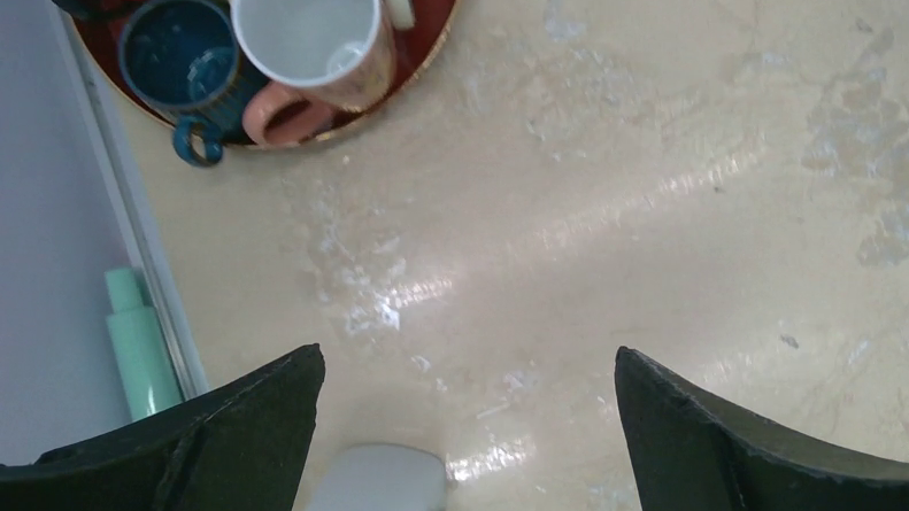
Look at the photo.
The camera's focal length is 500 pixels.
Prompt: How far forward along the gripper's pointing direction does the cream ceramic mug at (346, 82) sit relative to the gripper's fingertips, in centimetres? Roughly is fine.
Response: 18 cm

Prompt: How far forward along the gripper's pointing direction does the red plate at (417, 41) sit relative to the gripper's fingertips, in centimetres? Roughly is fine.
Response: 29 cm

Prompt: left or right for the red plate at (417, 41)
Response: left

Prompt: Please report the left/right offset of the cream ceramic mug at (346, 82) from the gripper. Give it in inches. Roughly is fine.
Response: 3 in to the left

